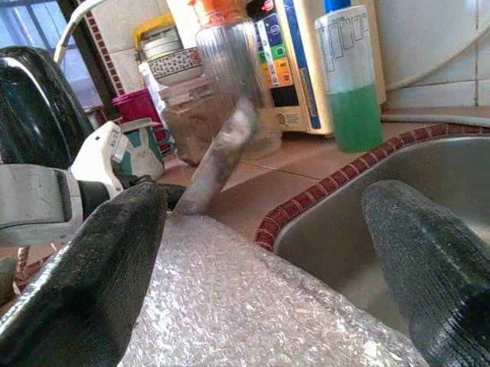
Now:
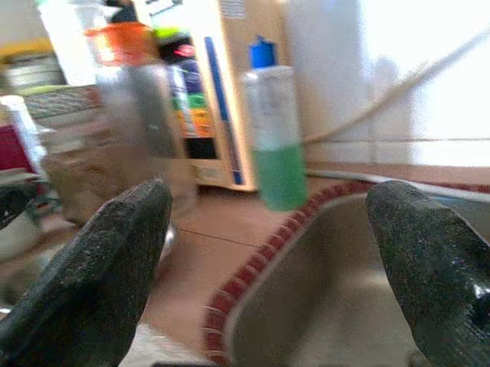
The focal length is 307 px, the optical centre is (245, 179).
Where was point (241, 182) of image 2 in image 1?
[318, 126]
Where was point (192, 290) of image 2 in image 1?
[258, 207]
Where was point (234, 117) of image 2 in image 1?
[310, 63]
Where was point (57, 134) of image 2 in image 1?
[171, 90]
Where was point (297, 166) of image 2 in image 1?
[370, 107]
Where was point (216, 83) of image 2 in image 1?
[292, 33]
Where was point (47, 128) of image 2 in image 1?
[165, 86]
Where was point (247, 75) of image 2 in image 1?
[319, 20]
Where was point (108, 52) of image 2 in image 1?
[204, 16]
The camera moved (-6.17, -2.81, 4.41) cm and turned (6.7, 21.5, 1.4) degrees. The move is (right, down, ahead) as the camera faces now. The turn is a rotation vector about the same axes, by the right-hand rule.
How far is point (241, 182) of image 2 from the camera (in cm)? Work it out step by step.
Same point in image 1: (318, 126)
Lens distortion: small
Without the rotation = (318, 126) rotated by (-6.7, -21.5, -1.4) degrees = (200, 163)
Parallax in x = 200 - 241 = -41 px
Pixels from centre = 200 - 245 = -45 px
Depth = (focal length · move right - pixels from centre · move ahead) / parallax = (307 · (-6.17) - (-45) · 4.41) / (-41) = (-1894.19 - (-198.45)) / (-41) = -1695.74 / (-41) = 41.4 cm
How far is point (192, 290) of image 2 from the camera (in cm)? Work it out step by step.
Same point in image 1: (258, 207)
Lens distortion: small
Without the rotation = (258, 207) rotated by (-6.7, -21.5, -1.4) degrees = (139, 248)
Parallax in x = 139 - 192 = -53 px
Pixels from centre = 139 - 245 = -106 px
Depth = (focal length · move right - pixels from centre · move ahead) / parallax = (307 · (-6.17) - (-106) · 4.41) / (-53) = (-1894.19 - (-467.46)) / (-53) = -1426.73 / (-53) = 26.9 cm
